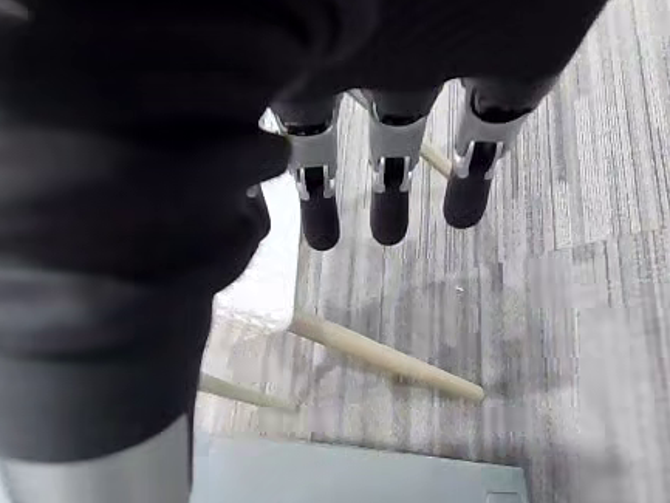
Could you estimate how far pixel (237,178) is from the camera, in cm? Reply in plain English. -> Measured from the camera, pixel (237,178) is 5.9 centimetres away.
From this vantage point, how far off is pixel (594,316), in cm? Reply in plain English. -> Pixel (594,316) lies at roughly 65.7 centimetres from the camera.
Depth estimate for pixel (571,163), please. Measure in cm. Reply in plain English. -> Pixel (571,163) sits 77.5 centimetres from the camera.
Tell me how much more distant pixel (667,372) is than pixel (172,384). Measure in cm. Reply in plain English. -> Taking pixel (172,384) as the reference, pixel (667,372) is farther away by 52.0 centimetres.
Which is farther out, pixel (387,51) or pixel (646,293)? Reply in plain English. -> Of pixel (387,51) and pixel (646,293), the camera is farther from pixel (646,293).
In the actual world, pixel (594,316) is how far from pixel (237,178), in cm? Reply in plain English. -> The segment joining pixel (594,316) and pixel (237,178) has a length of 70.0 centimetres.
